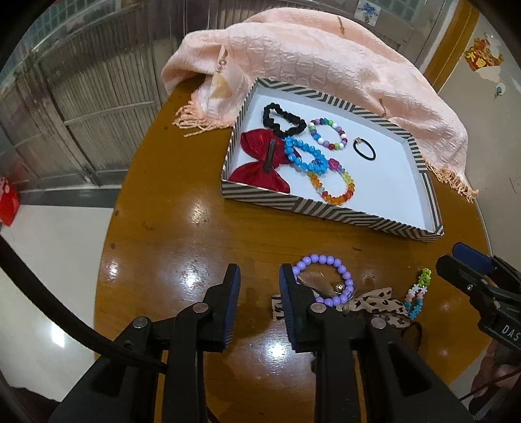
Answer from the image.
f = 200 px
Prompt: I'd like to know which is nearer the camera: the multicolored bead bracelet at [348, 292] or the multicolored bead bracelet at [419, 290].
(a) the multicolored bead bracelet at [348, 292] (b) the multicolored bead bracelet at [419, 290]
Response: (a) the multicolored bead bracelet at [348, 292]

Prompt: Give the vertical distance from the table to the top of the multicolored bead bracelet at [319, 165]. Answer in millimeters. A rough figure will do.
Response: 24 millimeters

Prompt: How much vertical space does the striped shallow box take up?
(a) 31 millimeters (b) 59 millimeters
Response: (a) 31 millimeters

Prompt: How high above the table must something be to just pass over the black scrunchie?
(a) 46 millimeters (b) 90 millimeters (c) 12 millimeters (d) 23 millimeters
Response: (d) 23 millimeters

